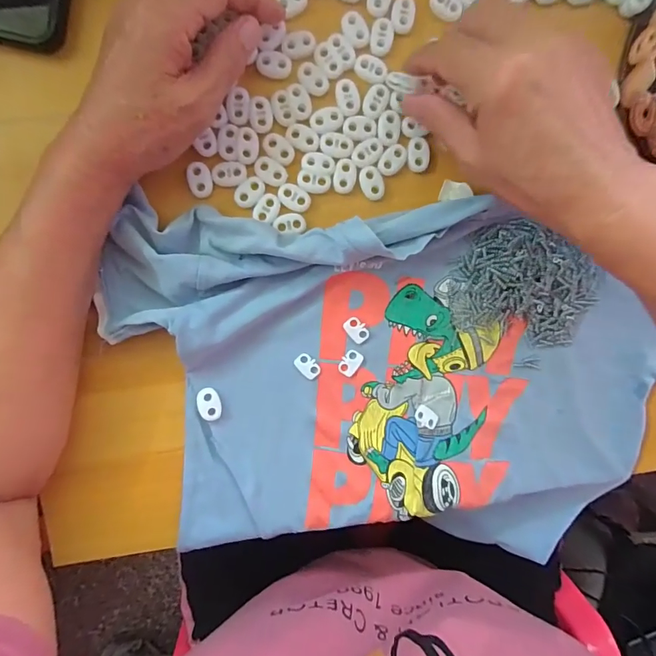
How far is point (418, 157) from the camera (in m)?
0.290
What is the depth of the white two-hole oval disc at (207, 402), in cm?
29.6
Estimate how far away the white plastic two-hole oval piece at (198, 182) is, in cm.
28.2
